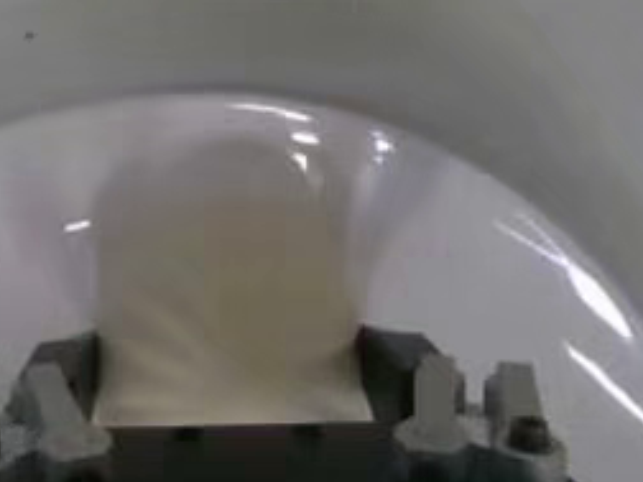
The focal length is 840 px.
Q1. Tell me the distance from the camera to the surface at (465, 235).
A1. About 0.253m

Q2. Checking: how far is the surface at (118, 141) from my camera right now?
A2. About 0.221m

Q3. At what distance from the camera does the surface at (297, 105) appear?
A3. About 0.231m

Q4. distance camera the surface at (338, 317)
A4. About 0.235m

Q5. The surface at (297, 105) and the surface at (118, 141): distance?
A5. About 0.050m

Q6. What's the length of the vector from the surface at (57, 473) to the surface at (465, 235)?
A6. About 0.143m

Q7. what is distance of the surface at (225, 197) to the camera
A7. About 0.227m

Q8. Distance from the surface at (338, 317) to the surface at (225, 197)?
A8. About 0.045m

